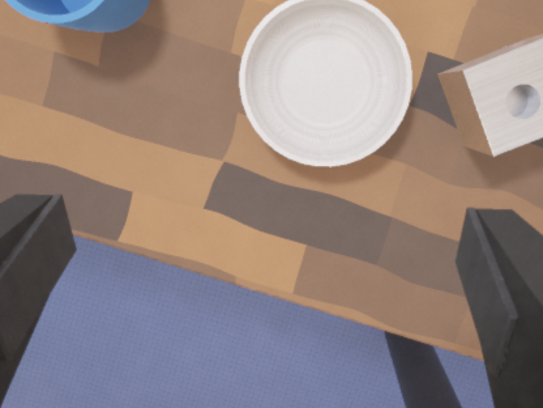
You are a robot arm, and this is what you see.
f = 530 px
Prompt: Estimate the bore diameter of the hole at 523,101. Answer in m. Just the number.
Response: 0.02

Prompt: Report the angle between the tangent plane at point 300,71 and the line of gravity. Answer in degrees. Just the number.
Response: 90

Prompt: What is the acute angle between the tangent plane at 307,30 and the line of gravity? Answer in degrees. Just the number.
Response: 50

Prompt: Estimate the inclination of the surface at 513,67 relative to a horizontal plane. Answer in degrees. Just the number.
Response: 0

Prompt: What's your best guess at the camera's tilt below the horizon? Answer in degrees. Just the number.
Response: 77

